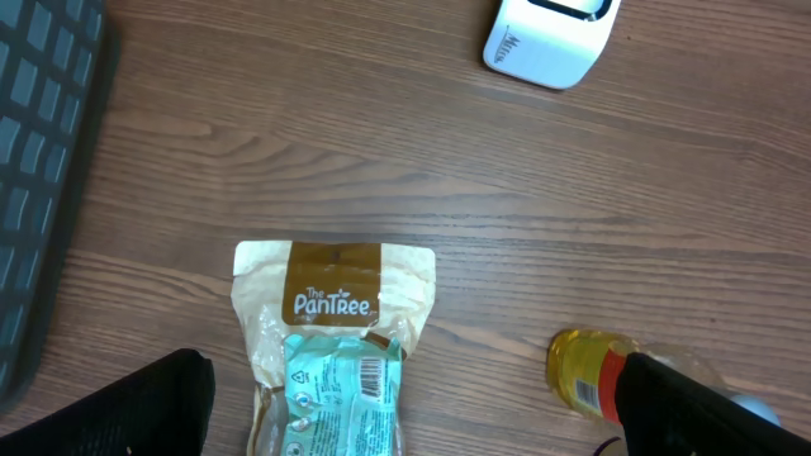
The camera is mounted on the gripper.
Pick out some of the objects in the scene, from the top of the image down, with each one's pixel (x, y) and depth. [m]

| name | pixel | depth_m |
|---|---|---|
| white plastic device | [553, 44] | 0.326 |
| gray plastic basket | [51, 51] | 0.258 |
| brown snack pouch | [380, 294] | 0.302 |
| yellow bottle | [584, 367] | 0.283 |
| teal plastic packet | [341, 393] | 0.271 |

